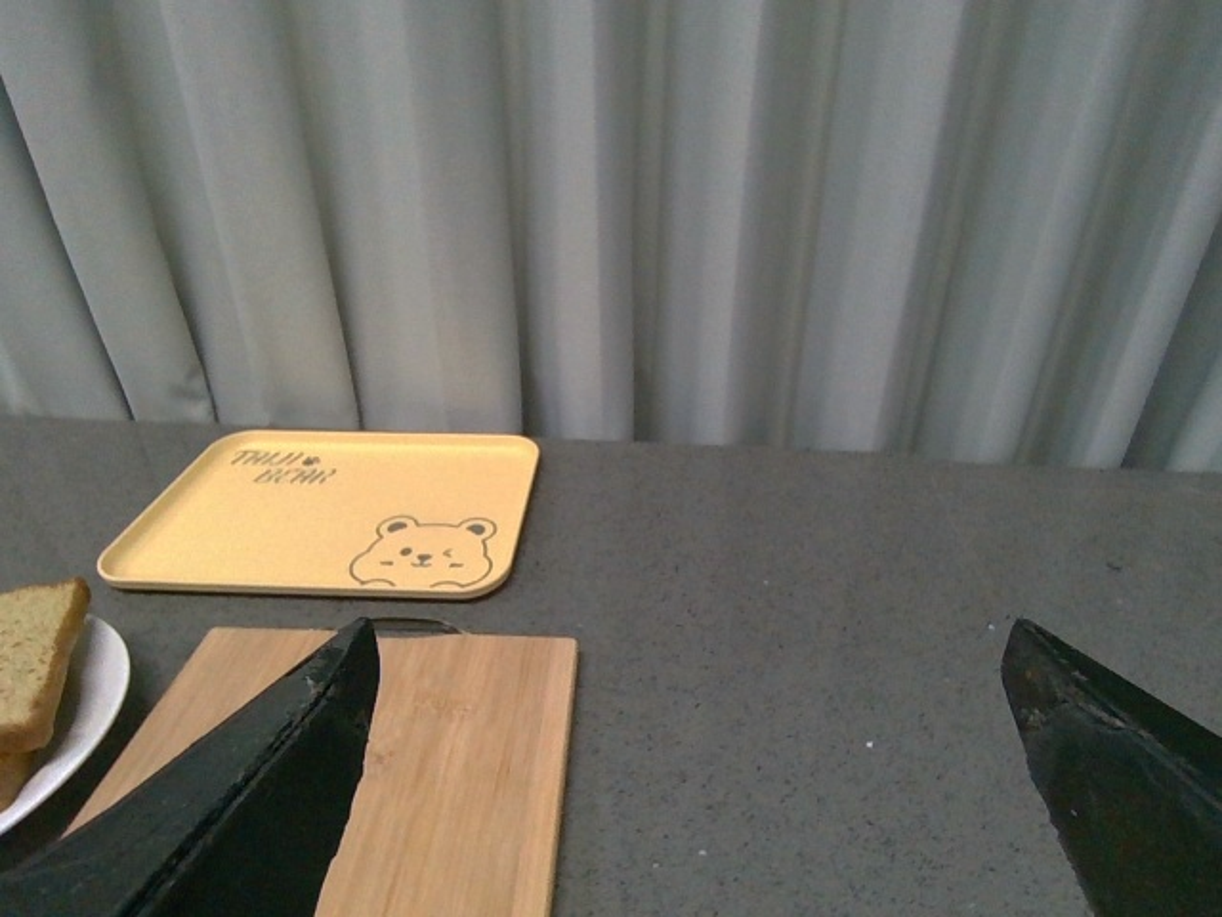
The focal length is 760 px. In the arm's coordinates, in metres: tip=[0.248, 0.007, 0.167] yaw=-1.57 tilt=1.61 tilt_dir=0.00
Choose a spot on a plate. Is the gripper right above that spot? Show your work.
Plate: pixel (86, 717)
Spot straight below the gripper: below the picture
Gap right in the picture ≈ -0.306 m
Gap up in the picture ≈ 0.225 m
Picture right, in the arm's axes = (cos(yaw), sin(yaw)) = (cos(-1.57), sin(-1.57)) = (0.001, -1.000)
Picture up, in the arm's axes = (-sin(yaw), cos(yaw)) = (1.000, 0.001)
Move = gap right × picture right + gap up × picture up = -0.306 × (0.001, -1.000) + 0.225 × (1.000, 0.001) = (0.225, 0.306) m
New position = tip + move = (0.248, 0.007) + (0.225, 0.306) = (0.473, 0.313) m
Distance to move = √(0.225² + 0.306²) = 0.380 m
Lined up (within 0.02 m)? 0.380 ≥ 0.02, so no
